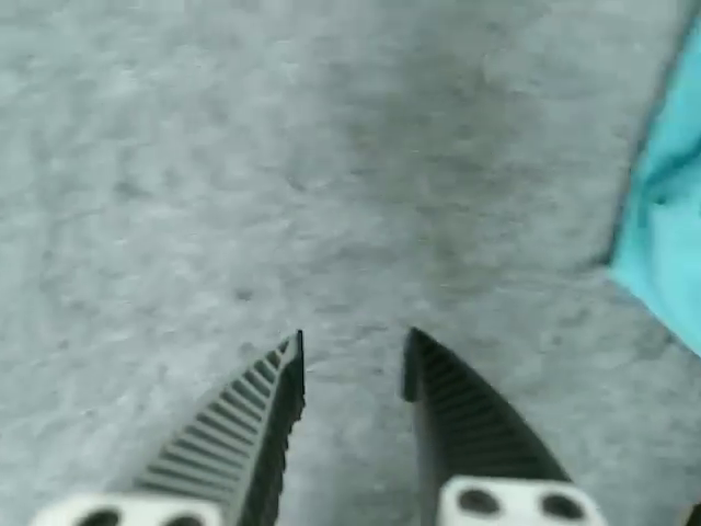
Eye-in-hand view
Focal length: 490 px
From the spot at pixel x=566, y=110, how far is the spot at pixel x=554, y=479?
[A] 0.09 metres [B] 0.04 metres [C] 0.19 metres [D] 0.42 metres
C
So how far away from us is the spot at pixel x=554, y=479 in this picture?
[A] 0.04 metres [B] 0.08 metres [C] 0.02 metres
B
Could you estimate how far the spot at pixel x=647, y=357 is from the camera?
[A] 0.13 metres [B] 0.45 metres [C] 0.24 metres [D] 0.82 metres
C
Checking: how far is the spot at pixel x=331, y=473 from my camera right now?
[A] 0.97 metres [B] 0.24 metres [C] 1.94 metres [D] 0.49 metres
B
